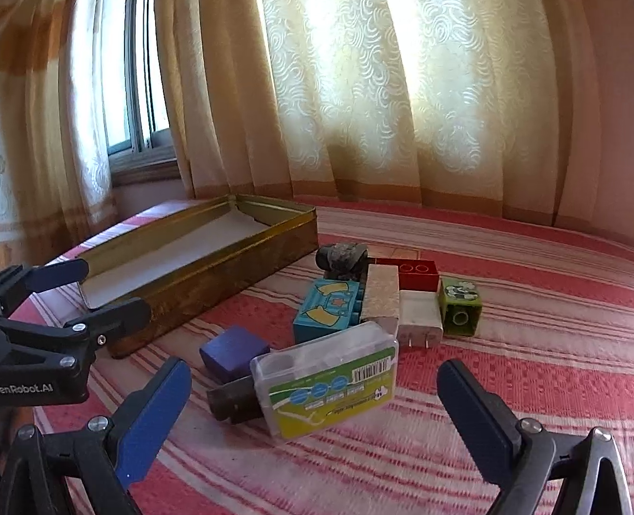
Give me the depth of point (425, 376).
18.5 cm.
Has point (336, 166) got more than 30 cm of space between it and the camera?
Yep.
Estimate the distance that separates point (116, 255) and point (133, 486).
33.1 cm.
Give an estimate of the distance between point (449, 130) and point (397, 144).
9.3 cm.
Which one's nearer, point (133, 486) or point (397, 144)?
Point (133, 486).
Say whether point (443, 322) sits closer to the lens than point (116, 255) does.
Yep.
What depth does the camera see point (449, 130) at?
43.2 cm.
